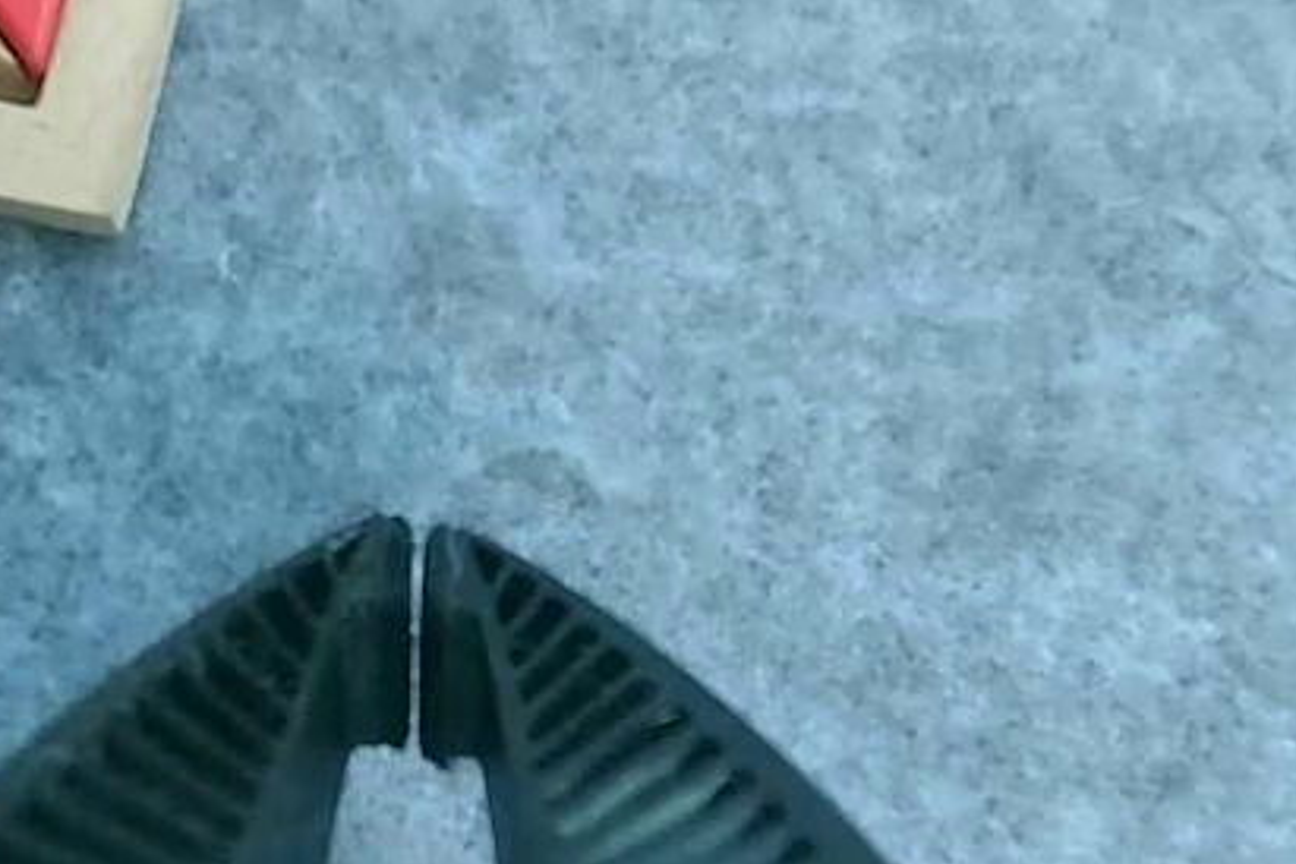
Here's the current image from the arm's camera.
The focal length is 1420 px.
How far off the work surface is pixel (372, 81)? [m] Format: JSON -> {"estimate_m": 0.000}
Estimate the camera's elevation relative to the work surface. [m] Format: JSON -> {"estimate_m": 0.142}
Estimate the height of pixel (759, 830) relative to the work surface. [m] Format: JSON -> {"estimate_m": 0.053}
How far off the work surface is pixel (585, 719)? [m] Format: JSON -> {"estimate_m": 0.042}
